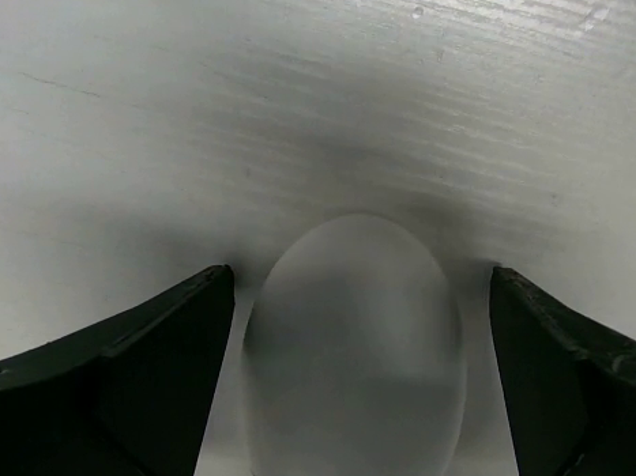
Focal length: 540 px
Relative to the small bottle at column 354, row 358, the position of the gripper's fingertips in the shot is higher.
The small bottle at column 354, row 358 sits 141 mm from the camera.
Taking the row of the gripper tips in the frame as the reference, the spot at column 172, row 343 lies below it.
